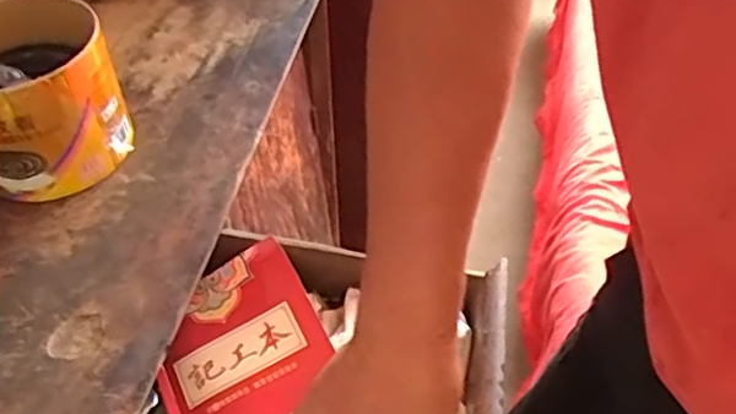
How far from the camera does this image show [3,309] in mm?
495

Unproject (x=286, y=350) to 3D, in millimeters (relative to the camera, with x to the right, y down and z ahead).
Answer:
(-64, 111, 558)

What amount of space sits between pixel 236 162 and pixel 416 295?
262 mm

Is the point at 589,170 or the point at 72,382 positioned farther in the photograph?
the point at 589,170

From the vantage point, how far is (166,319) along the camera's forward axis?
49.5 centimetres

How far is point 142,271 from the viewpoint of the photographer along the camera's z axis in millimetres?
527

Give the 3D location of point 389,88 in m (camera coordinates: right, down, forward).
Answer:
(0.010, -0.064, 0.416)

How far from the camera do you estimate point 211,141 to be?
24.66 inches

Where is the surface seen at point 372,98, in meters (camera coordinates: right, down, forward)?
(0.001, -0.059, 0.418)

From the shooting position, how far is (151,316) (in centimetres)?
49.6

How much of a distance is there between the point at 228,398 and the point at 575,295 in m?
0.58

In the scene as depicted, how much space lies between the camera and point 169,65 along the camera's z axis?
2.341ft

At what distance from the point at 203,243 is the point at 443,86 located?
228 millimetres

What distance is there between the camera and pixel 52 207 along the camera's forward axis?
0.58 m

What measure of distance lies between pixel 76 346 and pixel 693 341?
37.3 cm

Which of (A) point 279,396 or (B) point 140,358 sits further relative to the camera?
(A) point 279,396

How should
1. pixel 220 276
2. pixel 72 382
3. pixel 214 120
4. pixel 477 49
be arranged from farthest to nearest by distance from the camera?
pixel 214 120 > pixel 220 276 > pixel 72 382 > pixel 477 49

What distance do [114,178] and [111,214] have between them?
0.04 metres

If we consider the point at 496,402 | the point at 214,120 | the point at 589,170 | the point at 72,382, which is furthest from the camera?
the point at 589,170

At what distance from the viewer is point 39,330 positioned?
48.6cm

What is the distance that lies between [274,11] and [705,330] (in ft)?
1.92

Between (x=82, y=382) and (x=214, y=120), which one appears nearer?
(x=82, y=382)

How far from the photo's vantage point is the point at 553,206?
1183mm
